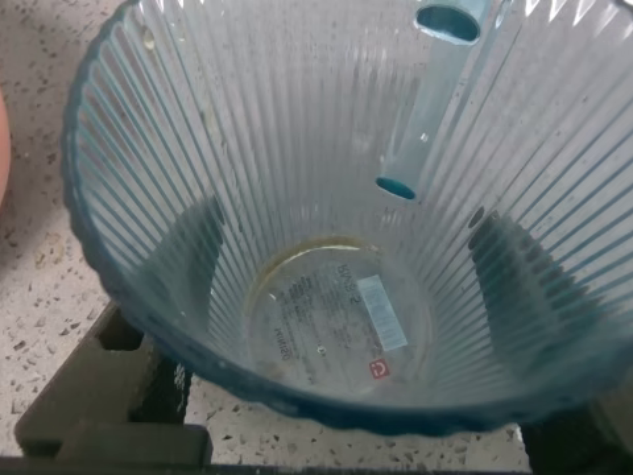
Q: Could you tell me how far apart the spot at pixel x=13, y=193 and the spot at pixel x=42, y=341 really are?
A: The distance of the spot at pixel x=13, y=193 from the spot at pixel x=42, y=341 is about 62 mm.
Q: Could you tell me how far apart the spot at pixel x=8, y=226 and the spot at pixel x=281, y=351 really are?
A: The distance of the spot at pixel x=8, y=226 from the spot at pixel x=281, y=351 is about 117 mm.
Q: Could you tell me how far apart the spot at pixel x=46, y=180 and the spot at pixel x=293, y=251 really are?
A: The distance of the spot at pixel x=46, y=180 from the spot at pixel x=293, y=251 is about 105 mm.
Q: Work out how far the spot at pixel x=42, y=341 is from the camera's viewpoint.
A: The depth of the spot at pixel x=42, y=341 is 148 mm.
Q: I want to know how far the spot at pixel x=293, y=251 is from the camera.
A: Looking through the camera, the spot at pixel x=293, y=251 is about 157 mm away.
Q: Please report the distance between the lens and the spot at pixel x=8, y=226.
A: The camera is separated from the spot at pixel x=8, y=226 by 162 mm.
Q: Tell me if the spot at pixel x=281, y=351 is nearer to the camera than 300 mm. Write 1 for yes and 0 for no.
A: 1
